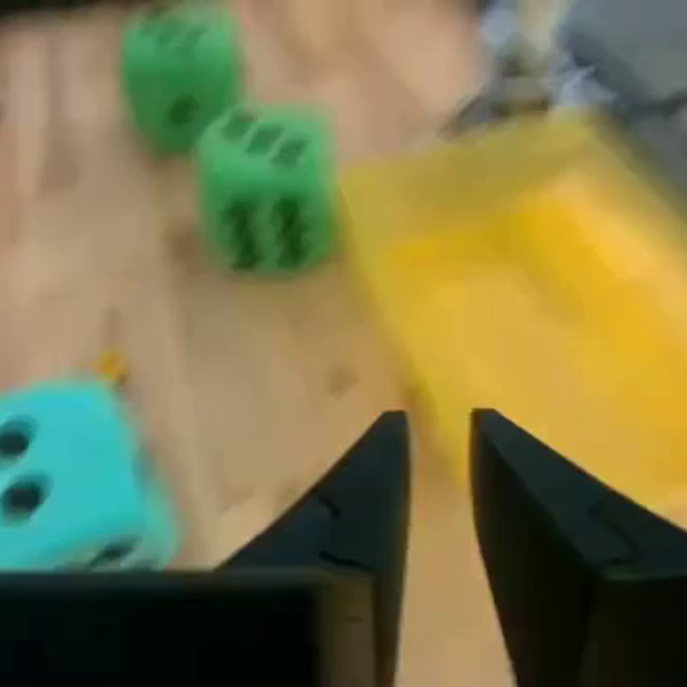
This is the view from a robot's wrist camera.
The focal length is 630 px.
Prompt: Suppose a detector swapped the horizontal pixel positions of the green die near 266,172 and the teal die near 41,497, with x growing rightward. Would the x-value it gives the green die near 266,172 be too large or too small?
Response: too small

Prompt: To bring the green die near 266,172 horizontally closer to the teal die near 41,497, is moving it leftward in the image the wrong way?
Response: no

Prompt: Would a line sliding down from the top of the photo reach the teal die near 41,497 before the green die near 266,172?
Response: no

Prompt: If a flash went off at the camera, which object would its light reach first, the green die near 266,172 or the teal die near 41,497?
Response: the teal die

